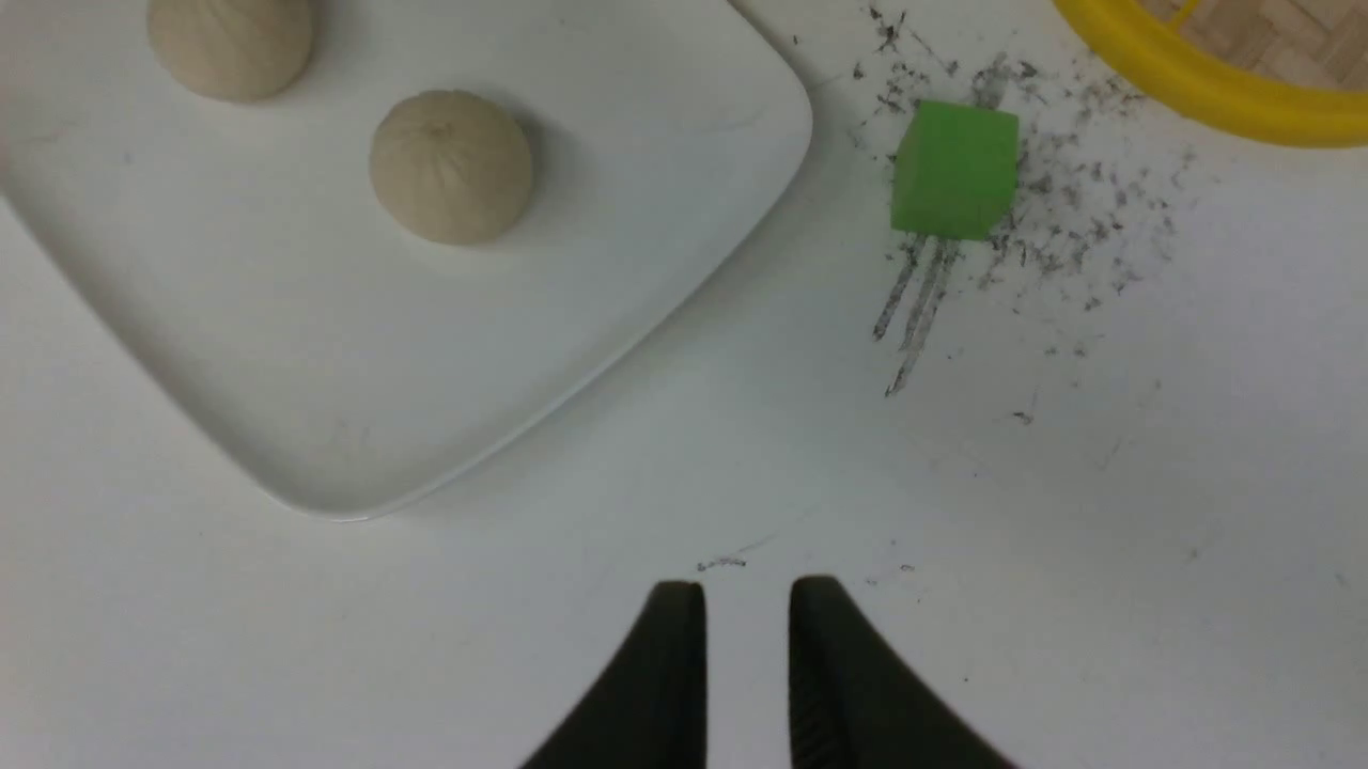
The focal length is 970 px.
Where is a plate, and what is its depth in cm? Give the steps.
Position in the image: (321, 374)
Opposite edges: (51, 259), (725, 259)
Span in the image = 725 - 51 = 674 px
Actual span ~ 22.8 cm
Depth = focal length * actual span / span in the image = 970 * 22.8 / 674 = 32.8 cm
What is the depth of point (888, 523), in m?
0.331
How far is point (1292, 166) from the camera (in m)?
0.385
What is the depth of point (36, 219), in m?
0.332
